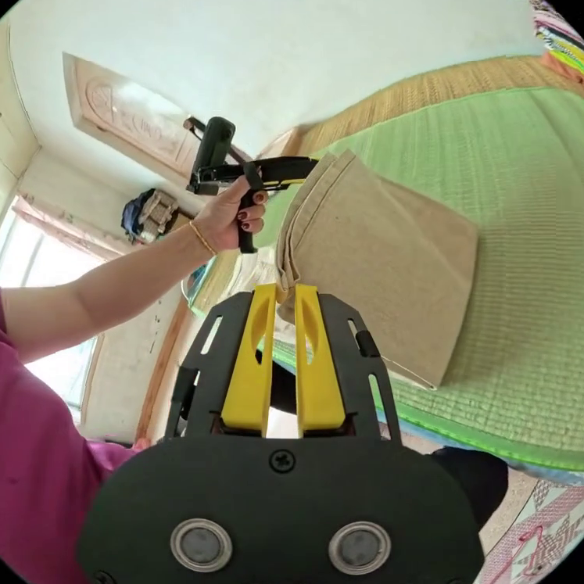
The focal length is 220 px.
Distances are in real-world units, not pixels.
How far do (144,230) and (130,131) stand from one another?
3.810ft

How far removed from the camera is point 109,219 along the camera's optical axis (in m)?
2.577

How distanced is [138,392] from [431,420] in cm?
437.3

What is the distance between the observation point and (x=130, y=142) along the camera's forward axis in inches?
66.96

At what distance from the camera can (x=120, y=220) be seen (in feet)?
8.781

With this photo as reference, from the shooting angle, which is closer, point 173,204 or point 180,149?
point 180,149

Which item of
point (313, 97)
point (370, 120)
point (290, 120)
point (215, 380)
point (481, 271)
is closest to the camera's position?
point (215, 380)

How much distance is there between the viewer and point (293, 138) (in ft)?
3.521

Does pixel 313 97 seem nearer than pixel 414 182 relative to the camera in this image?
No

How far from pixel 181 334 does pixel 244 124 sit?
328.6cm

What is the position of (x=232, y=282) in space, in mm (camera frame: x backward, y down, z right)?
(-888, -39, -246)

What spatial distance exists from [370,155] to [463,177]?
1.125 ft

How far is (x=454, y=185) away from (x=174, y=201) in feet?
9.425

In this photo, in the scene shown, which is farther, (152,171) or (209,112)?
(152,171)

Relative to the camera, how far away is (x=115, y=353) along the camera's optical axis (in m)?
2.830

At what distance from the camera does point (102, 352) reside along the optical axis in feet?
8.830

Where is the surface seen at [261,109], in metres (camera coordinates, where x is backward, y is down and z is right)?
(-1.040, -1.088, -0.172)

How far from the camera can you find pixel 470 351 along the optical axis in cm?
25.5

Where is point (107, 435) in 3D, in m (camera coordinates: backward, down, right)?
(-2.613, 2.633, -3.353)

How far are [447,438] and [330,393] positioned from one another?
11.87 inches

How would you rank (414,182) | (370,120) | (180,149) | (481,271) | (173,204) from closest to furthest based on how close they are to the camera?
(481,271)
(414,182)
(370,120)
(180,149)
(173,204)

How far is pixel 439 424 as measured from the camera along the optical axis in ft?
0.779

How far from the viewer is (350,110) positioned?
856 mm
